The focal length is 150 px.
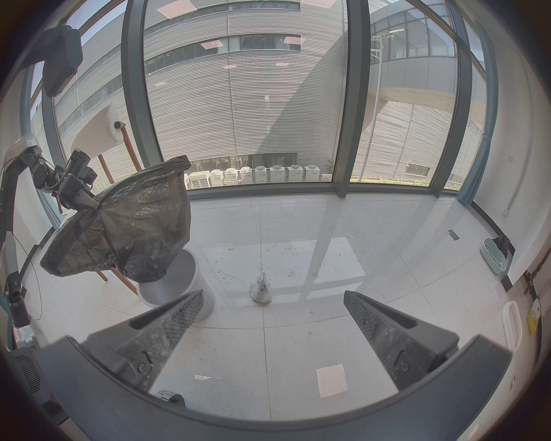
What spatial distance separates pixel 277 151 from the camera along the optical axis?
3.470 ft

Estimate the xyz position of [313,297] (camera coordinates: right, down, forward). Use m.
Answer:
(0.162, 0.322, 0.574)

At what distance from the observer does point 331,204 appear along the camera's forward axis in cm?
107.6

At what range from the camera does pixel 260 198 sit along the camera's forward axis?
1158 mm

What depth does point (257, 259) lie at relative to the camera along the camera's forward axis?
0.727 m

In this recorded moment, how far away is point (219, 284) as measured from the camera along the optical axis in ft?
2.030

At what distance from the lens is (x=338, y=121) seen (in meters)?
0.926

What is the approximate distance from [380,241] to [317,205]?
49.4 cm

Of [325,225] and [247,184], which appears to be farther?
[247,184]

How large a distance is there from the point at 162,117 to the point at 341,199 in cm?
150.4

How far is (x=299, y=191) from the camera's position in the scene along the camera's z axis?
1.187m

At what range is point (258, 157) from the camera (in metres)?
1.073

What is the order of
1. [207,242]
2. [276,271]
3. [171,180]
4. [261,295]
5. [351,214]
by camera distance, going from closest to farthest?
[171,180], [261,295], [276,271], [207,242], [351,214]

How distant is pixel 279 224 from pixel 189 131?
3.057 feet

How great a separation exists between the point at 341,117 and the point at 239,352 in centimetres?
146.2

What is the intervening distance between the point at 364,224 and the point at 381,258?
0.922 ft

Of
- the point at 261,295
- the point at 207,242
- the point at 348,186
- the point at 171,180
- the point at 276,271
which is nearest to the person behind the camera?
the point at 171,180

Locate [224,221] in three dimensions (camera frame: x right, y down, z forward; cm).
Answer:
(-33.4, 0.3, 95.3)

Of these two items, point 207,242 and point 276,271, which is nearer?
point 276,271

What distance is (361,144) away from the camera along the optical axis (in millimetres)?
1024

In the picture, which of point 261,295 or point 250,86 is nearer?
point 261,295

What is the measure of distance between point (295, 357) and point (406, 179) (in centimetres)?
184.5

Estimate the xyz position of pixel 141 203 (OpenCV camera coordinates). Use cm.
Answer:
(-25.0, -3.2, 21.9)
